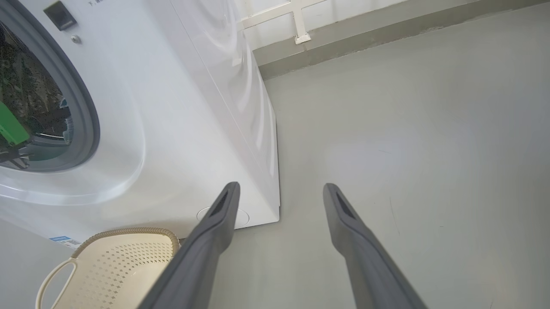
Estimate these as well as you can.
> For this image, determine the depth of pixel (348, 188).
Around 19 in
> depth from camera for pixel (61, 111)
Around 14 in
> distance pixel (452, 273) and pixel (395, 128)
Around 14 in
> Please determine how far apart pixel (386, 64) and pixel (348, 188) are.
Around 23 in
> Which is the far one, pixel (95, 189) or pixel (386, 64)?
Pixel (386, 64)
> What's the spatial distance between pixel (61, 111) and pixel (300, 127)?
Around 22 in
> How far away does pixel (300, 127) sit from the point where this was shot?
Around 27 in
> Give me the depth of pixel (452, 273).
Around 12 in
